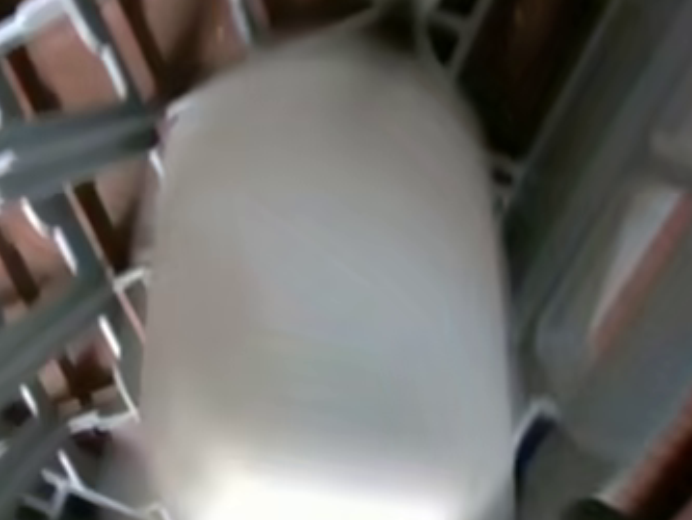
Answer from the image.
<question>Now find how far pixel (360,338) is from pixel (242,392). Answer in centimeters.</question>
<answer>About 2.0 cm, straight-line.</answer>
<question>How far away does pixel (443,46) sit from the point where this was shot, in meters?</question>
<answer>I'd say 0.172 m.</answer>
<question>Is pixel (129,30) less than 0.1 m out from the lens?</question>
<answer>No.</answer>
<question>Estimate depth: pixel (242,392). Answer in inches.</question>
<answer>4.0 in, roughly.</answer>
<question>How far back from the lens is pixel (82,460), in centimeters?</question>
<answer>It's roughly 21.3 cm from the lens.</answer>
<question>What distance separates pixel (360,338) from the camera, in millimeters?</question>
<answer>It's 103 mm away.</answer>
